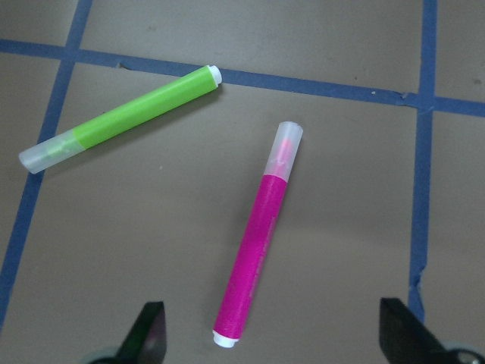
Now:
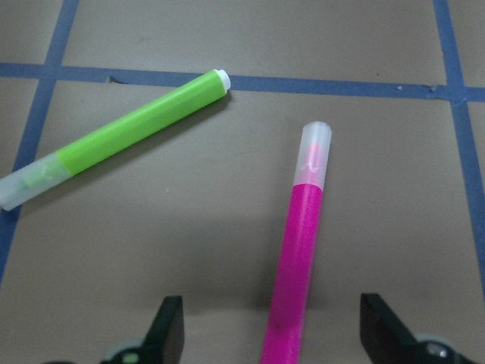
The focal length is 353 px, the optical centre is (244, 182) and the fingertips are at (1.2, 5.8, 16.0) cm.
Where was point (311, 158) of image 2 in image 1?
[281, 153]
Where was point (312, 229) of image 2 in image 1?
[272, 214]
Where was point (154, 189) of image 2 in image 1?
[151, 166]
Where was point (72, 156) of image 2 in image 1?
[85, 134]
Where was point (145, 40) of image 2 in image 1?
[152, 29]
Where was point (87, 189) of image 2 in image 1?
[97, 161]
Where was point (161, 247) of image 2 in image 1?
[152, 214]
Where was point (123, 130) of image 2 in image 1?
[127, 116]
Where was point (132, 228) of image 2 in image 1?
[130, 197]
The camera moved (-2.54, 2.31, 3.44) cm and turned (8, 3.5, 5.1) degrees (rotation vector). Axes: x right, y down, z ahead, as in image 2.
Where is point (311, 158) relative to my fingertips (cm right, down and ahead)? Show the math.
In image 1: (281, 153)
Lens distortion: small
Corrected for the turn = (281, 153) rotated by (-8, -3.5, -5.1) degrees = (259, 200)
Parallax in x = 259 − 311 = -52 px
Pixels from centre = 259 − 244 = 15 px
Depth = (focal length × move right − pixels from centre × move ahead) / parallax = (353 × (-2.54) − 15 × 3.44) / (-52) = (-896.62 − 51.6) / (-52) = -948.22 / (-52) = 18.2 cm
Right of the camera = (x − centre x) × depth / focal length = (311 − 244) × 18.2 / 353 = 3.5 cm
Down from the camera = (y − centre y) × depth / focal length = (158 − 182) × 18.2 / 353 = -1.2 cm
Offset = (right, down, depth) − fingertips = (3.5, -1.2, 18.2) − (1.2, 5.8, 16.0) = (2.3, -7.0, 2.2) cm
Between the fingers? no
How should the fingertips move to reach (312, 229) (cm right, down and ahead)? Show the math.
In image 1: (272, 214)
Lens distortion: small
Corrected for the turn = (272, 214) rotated by (-8, -3.5, -5.1) degrees = (256, 263)
Parallax in x = 256 − 312 = -56 px
Pixels from centre = 256 − 244 = 12 px
Depth = (focal length × move right − pixels from centre × move ahead) / parallax = (353 × (-2.54) − 12 × 3.44) / (-56) = (-896.62 − 41.28) / (-56) = -937.9 / (-56) = 16.7 cm
Right of the camera = (x − centre x) × depth / focal length = (312 − 244) × 16.7 / 353 = 3.2 cm
Down from the camera = (y − centre y) × depth / focal length = (229 − 182) × 16.7 / 353 = 2.2 cm
Offset = (right, down, depth) − fingertips = (3.2, 2.2, 16.7) − (1.2, 5.8, 16.0) = (2.0, -3.6, 0.7) cm
Between the fingers? no
